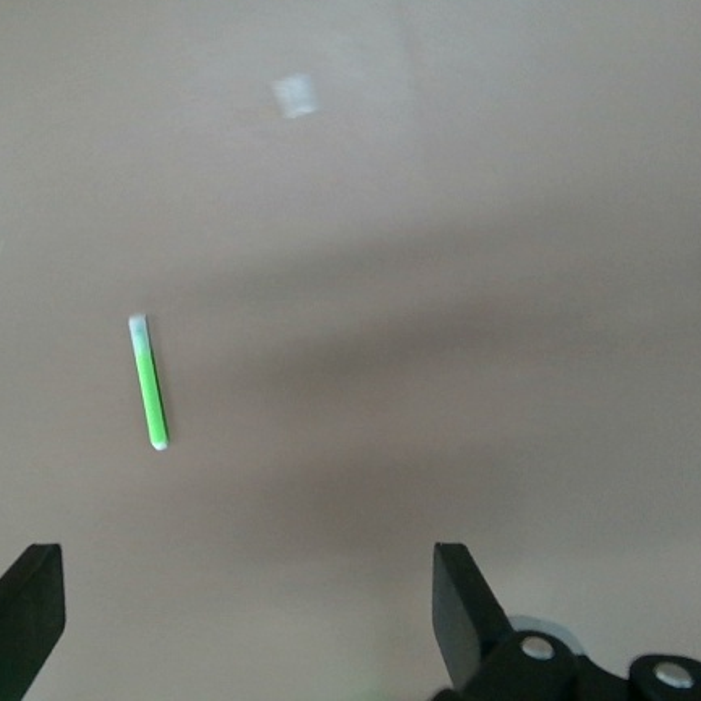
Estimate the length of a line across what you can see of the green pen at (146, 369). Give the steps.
Physical size ≈ 13.5 cm
Edge pixels: (136, 314), (161, 448)
Apparent size = √((161 − 136)² + (448 − 314)²) = 136 px
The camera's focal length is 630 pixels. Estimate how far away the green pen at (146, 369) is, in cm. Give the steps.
Depth = focal length × physical size ÷ apparent size = 630 × 13.5 ÷ 136 = 62.5 cm
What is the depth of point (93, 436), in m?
0.622
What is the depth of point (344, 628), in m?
0.652
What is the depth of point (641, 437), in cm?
55.5
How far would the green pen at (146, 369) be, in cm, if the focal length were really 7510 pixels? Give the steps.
Depth = focal length × physical size ÷ apparent size = 7510 × 13.5 ÷ 136 = 745.5 cm
